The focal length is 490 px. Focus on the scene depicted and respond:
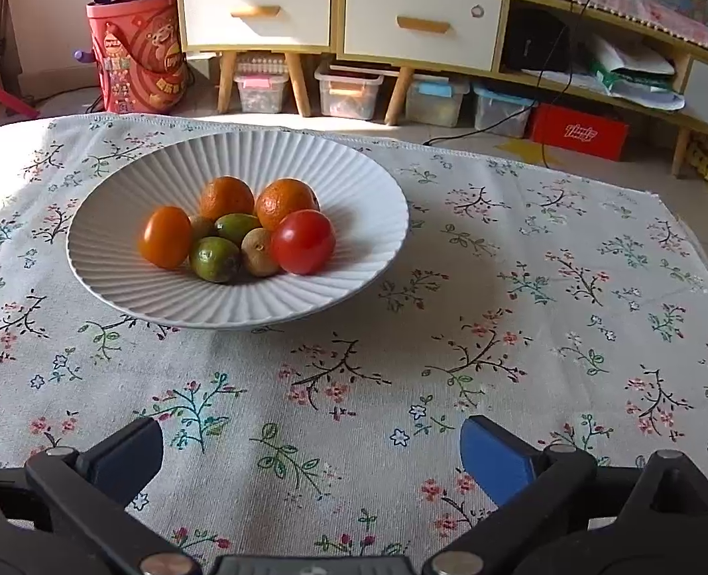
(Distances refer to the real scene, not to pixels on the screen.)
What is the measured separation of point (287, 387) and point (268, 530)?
0.078 m

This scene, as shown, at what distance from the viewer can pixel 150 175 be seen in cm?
33.7

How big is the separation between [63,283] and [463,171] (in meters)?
0.348

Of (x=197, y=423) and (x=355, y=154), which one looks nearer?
(x=197, y=423)

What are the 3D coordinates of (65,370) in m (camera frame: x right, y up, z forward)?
(-0.162, -0.046, 0.241)

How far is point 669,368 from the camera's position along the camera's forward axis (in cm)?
28.2

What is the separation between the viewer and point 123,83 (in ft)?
3.780

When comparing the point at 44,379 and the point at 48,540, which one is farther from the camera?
the point at 44,379

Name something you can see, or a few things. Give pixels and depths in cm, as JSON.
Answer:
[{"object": "plate", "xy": [242, 149], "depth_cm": 36.7}, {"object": "tomato", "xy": [303, 242], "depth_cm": 26.5}]

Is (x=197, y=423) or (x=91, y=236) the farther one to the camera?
(x=91, y=236)

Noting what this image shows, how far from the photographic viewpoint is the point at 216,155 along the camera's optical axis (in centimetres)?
36.2

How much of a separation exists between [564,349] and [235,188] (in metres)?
0.237

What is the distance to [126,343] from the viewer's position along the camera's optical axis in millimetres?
260

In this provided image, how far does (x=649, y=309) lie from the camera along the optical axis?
0.325 m

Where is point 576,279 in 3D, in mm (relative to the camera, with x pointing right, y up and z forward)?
(166, 7, 342)

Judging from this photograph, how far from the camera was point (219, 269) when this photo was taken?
276 mm

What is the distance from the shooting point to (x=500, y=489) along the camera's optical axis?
0.108 m

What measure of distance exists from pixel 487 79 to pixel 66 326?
1.213m
